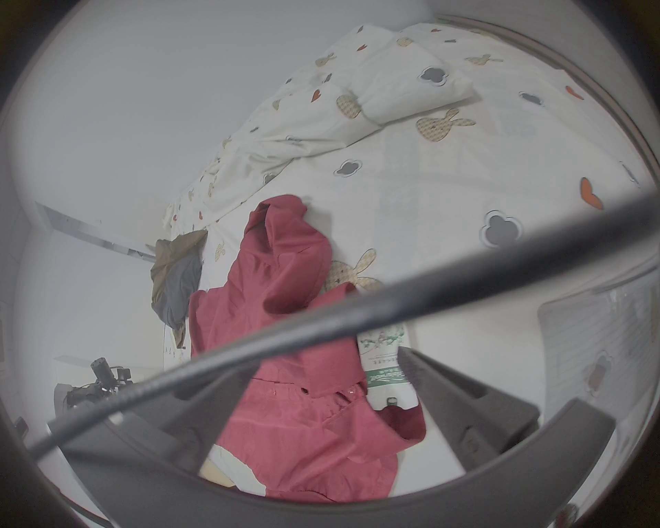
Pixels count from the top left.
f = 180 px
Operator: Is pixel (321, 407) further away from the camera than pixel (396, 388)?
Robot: yes
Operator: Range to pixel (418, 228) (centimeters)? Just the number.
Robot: 18.7
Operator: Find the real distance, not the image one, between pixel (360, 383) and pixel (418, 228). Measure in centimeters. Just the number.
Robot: 17.1
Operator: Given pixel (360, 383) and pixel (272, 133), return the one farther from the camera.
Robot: pixel (272, 133)
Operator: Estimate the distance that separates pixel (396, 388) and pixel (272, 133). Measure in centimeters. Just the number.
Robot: 50.1
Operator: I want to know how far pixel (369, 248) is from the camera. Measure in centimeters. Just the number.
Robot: 21.7
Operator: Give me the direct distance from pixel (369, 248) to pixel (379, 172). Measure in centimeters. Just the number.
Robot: 11.6
